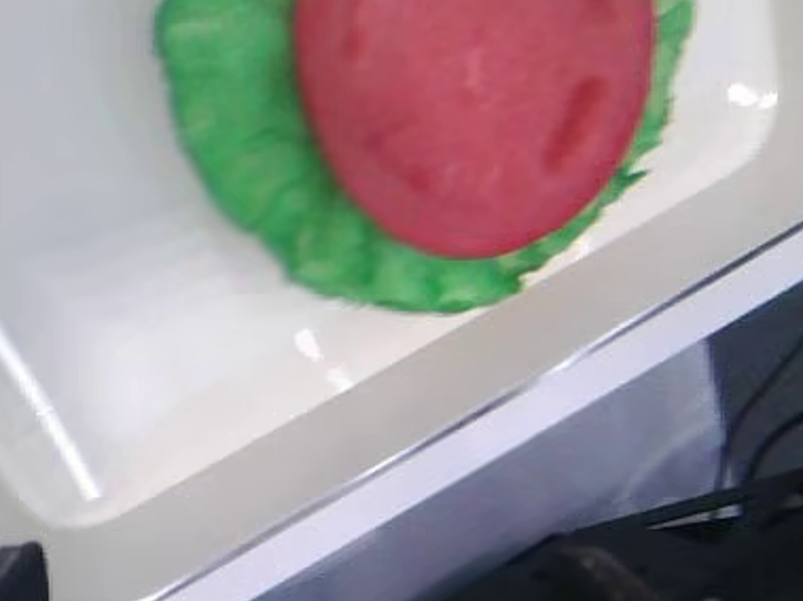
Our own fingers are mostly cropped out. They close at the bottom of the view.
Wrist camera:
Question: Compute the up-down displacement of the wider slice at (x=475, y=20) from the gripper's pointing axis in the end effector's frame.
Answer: 5.6 cm up

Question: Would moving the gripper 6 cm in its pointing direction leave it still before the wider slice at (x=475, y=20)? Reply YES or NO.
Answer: YES

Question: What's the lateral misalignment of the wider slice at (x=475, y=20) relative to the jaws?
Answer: 3.5 cm right

